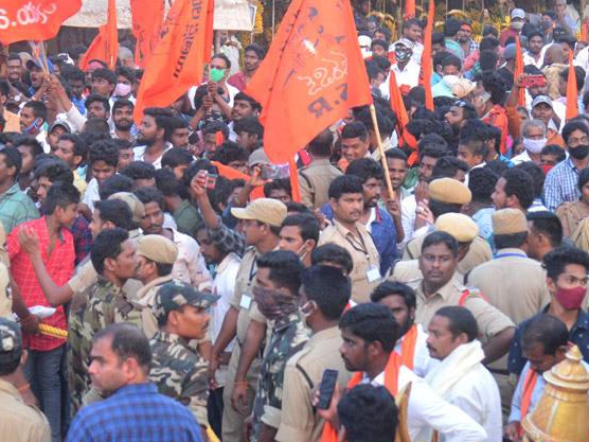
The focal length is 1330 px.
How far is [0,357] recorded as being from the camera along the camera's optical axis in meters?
4.61

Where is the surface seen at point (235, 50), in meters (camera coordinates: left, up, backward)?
(0.73, 2.11, -16.33)

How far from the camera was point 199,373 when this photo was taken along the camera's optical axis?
514cm

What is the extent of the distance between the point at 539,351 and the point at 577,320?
0.70 m

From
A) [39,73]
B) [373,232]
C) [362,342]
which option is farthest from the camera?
[39,73]

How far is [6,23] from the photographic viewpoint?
30.8 feet

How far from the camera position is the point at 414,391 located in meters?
4.76

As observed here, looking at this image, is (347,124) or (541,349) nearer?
(541,349)

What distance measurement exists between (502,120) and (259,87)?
8.78 feet

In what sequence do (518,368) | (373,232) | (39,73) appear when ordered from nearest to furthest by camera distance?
(518,368) < (373,232) < (39,73)

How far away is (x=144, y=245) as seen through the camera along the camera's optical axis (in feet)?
19.1

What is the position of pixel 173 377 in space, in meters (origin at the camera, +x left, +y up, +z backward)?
(0.46, -0.59, -5.09)

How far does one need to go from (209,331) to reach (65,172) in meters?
1.27

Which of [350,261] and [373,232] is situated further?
[373,232]

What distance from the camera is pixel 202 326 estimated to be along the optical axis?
5.33 meters

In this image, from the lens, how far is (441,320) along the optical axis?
17.0ft

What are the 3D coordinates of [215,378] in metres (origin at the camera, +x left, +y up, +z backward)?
(0.38, -0.76, -6.53)

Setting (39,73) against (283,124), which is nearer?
(283,124)

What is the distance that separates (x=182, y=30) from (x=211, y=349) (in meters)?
3.76

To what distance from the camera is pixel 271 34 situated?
2051 centimetres

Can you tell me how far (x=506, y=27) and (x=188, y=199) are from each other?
47.0ft

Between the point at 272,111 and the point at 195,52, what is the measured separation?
1.64m

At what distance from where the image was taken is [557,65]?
1306 centimetres
